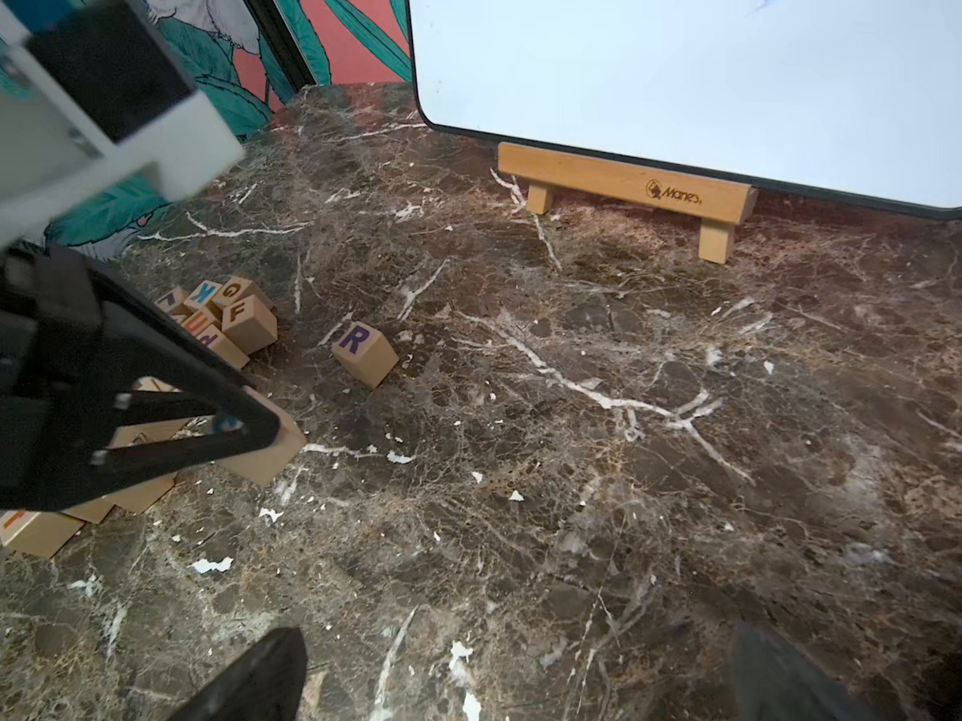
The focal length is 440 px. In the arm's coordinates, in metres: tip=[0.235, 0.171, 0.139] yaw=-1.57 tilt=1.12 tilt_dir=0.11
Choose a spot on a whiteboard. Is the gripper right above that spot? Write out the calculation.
Whiteboard: pixel (890, 103)
Going straight down, the gripper lands at: (578, 702)
Error right in the picture ≈ 0.187 m
Error up in the picture ≈ 0.226 m
Picture right, in the arm's axes = (cos(yaw), sin(yaw)) = (cos(-1.57), sin(-1.57)) = (0.001, -1.000)
Picture up, in the arm's axes = (-sin(yaw), cos(yaw)) = (1.000, 0.001)
Move = error right * picture right + error up * picture up = 0.187 * (0.001, -1.000) + 0.226 * (1.000, 0.001) = (0.226, -0.187) m
Goal = tip + move = (0.235, 0.171) + (0.226, -0.187) = (0.461, -0.016) m
Length of the move = sqrt(0.226^2 + (-0.187)^2) = 0.293 m
Lined up (within 0.02 m)? 0.293 >= 0.02, so no
